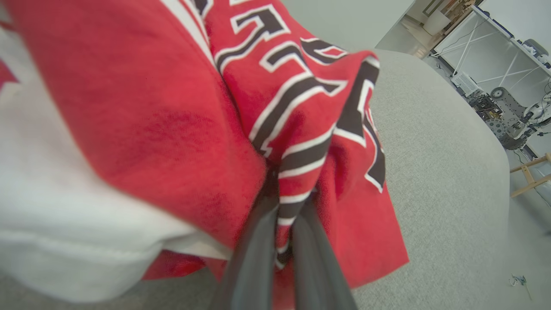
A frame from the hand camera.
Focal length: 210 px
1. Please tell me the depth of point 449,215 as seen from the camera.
24.1 cm.
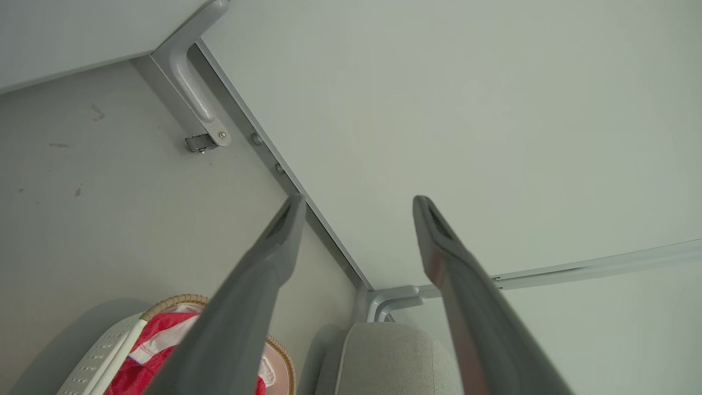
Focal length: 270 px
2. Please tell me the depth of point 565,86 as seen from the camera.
47.9 cm.
